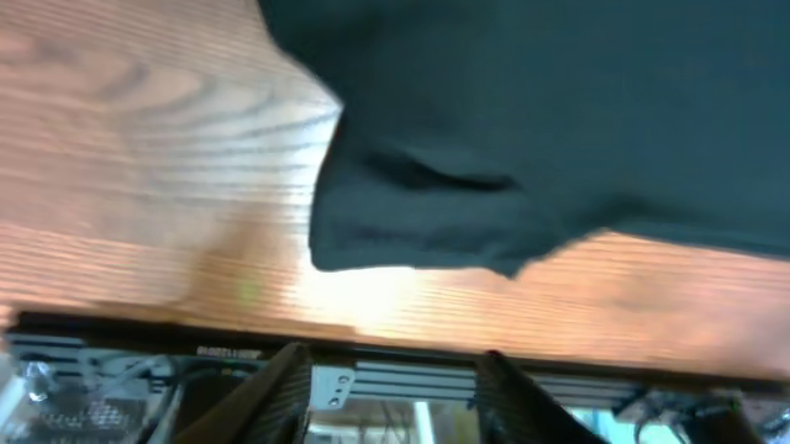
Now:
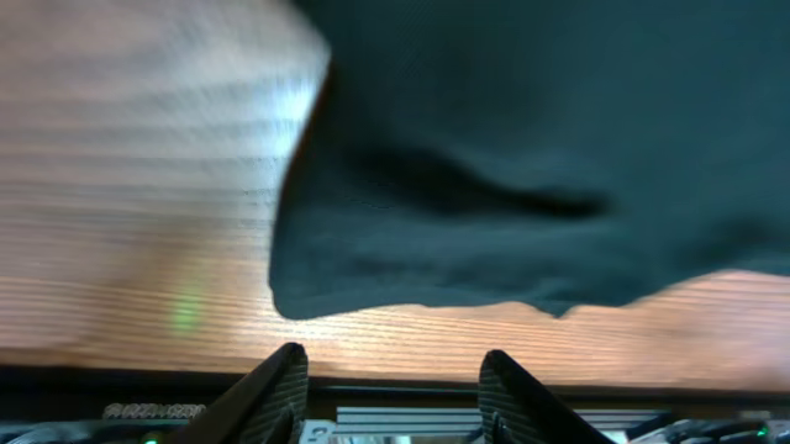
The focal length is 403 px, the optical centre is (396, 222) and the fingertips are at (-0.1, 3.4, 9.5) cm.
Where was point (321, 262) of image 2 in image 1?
[341, 229]
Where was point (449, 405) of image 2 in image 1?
[447, 367]
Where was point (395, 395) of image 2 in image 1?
[402, 358]
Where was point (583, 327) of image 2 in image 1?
[546, 297]
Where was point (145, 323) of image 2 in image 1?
[225, 286]
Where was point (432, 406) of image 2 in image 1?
[433, 367]
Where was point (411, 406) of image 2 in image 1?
[416, 365]
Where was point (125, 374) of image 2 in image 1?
[208, 330]
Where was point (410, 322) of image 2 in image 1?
[406, 288]
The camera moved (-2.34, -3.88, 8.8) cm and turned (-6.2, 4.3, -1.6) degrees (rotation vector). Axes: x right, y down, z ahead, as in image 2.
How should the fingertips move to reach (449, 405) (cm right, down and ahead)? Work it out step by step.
Match in image 1: (447, 367)
Lens distortion: small
With the camera's turn undone = (447, 367) rotated by (6.2, -4.3, 1.6) degrees = (412, 320)
Shift in y = 320 − 405 = -85 px
Pixels from centre = 320 − 222 = 98 px
Depth = (focal length × move down − pixels from centre × move ahead) ÷ shift = (403 × (-3.88) − 98 × 8.8) ÷ (-85) = (-1563.64 − 862.4) ÷ (-85) = -2426.04 ÷ (-85) = 28.5 cm
Right of the camera = (x − centre x) × depth ÷ focal length = (449 − 396) × 28.5 ÷ 403 = 3.7 cm
Down from the camera = (y − centre y) × depth ÷ focal length = (405 − 222) × 28.5 ÷ 403 = 12.9 cm
From the fingertips = (right, down, depth) − fingertips = (3.7, 12.9, 28.5) − (-0.1, 3.4, 9.5) = (3.8, 9.5, 19.0) cm
If I closed now, would that point be between the fingertips? no
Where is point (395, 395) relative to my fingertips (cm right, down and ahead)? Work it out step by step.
Match in image 1: (402, 358)
Lens distortion: small
With the camera's turn undone = (402, 358) rotated by (6.2, -4.3, 1.6) degrees = (369, 311)
Shift in y = 311 − 395 = -84 px
Pixels from centre = 311 − 222 = 89 px
Depth = (focal length × move down − pixels from centre × move ahead) ÷ shift = (403 × (-3.88) − 89 × 8.8) ÷ (-84) = (-1563.64 − 783.2) ÷ (-84) = -2346.84 ÷ (-84) = 27.9 cm
Right of the camera = (x − centre x) × depth ÷ focal length = (395 − 396) × 27.9 ÷ 403 = -0.1 cm
Down from the camera = (y − centre y) × depth ÷ focal length = (395 − 222) × 27.9 ÷ 403 = 12.0 cm
From the fingertips = (right, down, depth) − fingertips = (-0.1, 12.0, 27.9) − (-0.1, 3.4, 9.5) = (0.0, 8.6, 18.4) cm
If I closed now, would that point be between the fingertips? no
